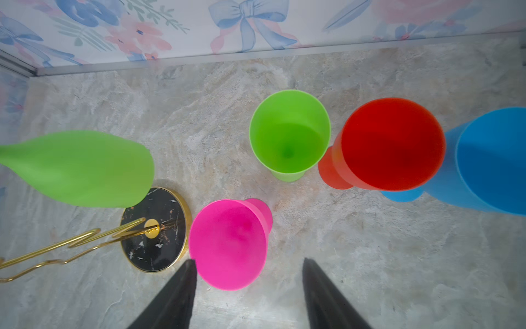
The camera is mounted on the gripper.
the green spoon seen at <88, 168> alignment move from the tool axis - 14.7 cm to the left, 0.7 cm up
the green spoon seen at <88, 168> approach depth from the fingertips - 9.3 cm
